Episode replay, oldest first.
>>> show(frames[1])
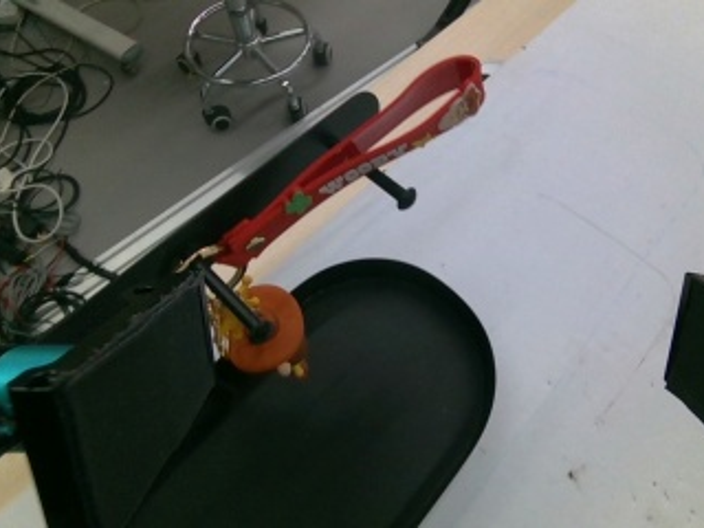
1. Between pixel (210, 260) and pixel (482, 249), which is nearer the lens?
pixel (210, 260)
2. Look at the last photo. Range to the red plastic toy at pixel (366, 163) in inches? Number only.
6.3
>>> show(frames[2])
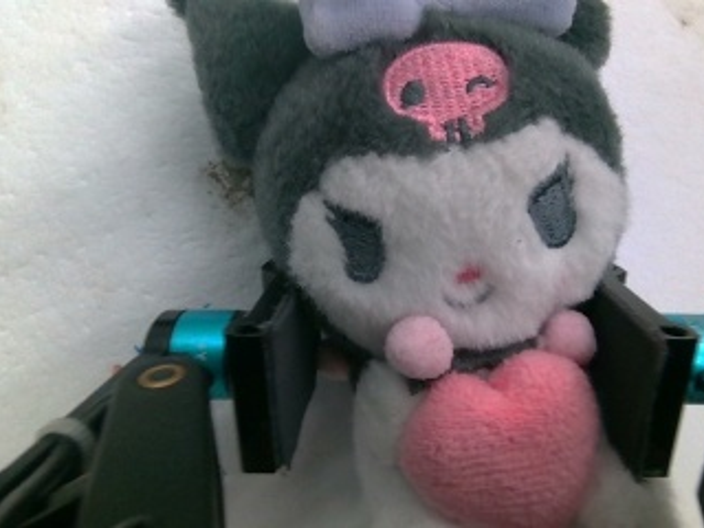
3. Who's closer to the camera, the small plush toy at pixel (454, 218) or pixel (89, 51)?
small plush toy at pixel (454, 218)
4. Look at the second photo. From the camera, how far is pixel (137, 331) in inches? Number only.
4.3
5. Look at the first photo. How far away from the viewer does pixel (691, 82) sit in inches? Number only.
16.6
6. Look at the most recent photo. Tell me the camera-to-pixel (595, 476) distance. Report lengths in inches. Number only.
2.7
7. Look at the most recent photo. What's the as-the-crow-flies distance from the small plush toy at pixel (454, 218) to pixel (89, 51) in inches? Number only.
3.9
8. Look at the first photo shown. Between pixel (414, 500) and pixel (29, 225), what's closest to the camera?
pixel (414, 500)
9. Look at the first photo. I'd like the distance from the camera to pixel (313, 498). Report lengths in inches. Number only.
11.6
